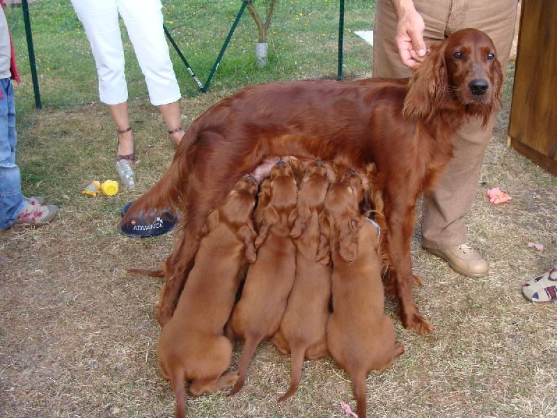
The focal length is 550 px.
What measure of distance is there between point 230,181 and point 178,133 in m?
2.01

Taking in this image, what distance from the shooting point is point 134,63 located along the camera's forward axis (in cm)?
736

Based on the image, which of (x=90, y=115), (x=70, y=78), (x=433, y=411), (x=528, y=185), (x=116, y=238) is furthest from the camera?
(x=70, y=78)

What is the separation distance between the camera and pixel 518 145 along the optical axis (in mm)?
4777

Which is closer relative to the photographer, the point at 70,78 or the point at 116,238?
the point at 116,238

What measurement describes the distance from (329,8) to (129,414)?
29.0 ft

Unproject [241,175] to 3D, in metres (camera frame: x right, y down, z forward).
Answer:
(-0.18, -0.17, 2.70)

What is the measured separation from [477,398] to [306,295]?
85cm

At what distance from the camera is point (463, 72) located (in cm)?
245

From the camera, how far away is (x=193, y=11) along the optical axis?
913 centimetres

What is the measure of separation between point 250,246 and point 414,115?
38.3 inches

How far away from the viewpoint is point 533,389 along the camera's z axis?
7.86 feet

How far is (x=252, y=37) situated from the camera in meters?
8.21

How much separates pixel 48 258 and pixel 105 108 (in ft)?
9.27

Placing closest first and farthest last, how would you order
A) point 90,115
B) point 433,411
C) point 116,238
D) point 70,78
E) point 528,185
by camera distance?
point 433,411, point 116,238, point 528,185, point 90,115, point 70,78

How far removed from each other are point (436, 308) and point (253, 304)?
107cm

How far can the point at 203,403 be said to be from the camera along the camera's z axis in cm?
232

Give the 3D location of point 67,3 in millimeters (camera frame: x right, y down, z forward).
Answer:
(-3911, -3795, 10156)

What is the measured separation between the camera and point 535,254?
3.38 meters

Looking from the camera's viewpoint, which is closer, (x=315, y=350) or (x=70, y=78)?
(x=315, y=350)

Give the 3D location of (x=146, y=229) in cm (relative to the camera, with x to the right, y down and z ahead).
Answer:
(-86, 13, 356)

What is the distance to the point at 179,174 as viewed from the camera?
2746 mm
